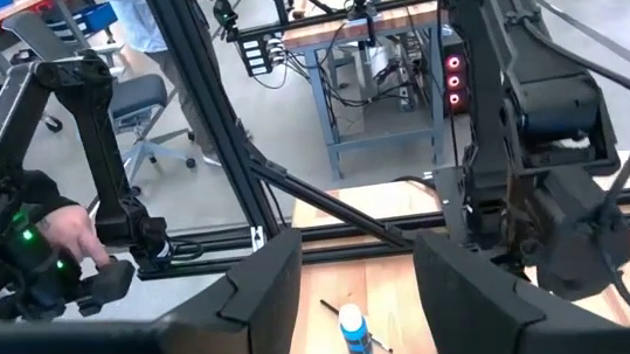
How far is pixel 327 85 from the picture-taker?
1888 millimetres

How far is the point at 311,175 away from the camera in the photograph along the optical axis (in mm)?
2211

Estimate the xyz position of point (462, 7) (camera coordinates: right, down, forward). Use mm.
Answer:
(187, -214, 473)

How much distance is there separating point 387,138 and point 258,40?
0.803 meters

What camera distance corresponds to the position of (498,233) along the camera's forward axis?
1.959ft

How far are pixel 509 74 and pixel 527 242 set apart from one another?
16.6 centimetres

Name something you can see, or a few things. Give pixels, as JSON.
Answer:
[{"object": "person", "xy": [130, 20]}]

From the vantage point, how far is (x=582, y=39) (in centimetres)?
277.4

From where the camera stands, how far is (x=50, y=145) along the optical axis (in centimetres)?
350.7

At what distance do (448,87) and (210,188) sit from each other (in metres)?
1.576

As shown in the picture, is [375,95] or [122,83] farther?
[122,83]

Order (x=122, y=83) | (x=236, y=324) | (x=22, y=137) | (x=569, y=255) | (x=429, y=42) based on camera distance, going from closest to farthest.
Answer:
(x=236, y=324), (x=569, y=255), (x=22, y=137), (x=429, y=42), (x=122, y=83)

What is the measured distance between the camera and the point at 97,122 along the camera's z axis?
555 millimetres

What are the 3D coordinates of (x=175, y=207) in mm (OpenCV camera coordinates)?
(-851, 186, 2354)

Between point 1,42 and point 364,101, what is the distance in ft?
10.069

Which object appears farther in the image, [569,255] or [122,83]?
[122,83]

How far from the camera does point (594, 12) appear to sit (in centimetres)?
312.7

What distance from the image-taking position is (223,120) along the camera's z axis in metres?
0.508
